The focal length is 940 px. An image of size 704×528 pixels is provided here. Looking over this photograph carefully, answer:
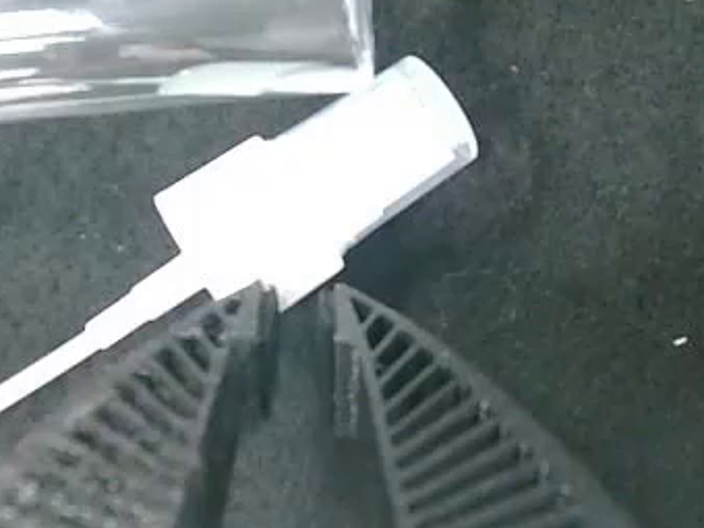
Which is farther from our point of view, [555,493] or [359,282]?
[359,282]

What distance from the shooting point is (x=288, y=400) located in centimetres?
14.1

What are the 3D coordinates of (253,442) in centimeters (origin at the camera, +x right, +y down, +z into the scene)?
(-1.5, 2.6, 14.3)

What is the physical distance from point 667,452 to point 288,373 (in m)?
0.056

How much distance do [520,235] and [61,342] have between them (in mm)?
70

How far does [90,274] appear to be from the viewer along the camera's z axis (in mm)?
142

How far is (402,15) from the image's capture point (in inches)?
5.51

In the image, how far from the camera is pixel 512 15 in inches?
5.48

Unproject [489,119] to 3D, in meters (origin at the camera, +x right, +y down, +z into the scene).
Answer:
(0.021, -0.022, 0.140)

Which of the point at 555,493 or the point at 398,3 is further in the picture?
the point at 398,3

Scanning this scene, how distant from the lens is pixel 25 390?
14.2 centimetres

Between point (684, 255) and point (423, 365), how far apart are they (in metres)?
0.050

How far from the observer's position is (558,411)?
141mm

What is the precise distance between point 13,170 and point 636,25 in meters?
0.097

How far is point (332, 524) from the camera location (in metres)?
0.141

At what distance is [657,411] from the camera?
0.461 ft

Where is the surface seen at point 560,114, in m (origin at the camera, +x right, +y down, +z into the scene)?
(0.031, -0.022, 0.140)

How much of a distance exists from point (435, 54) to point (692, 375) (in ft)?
0.198

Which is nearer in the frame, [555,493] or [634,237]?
[555,493]

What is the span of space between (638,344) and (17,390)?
0.092 meters

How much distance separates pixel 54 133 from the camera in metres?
0.142
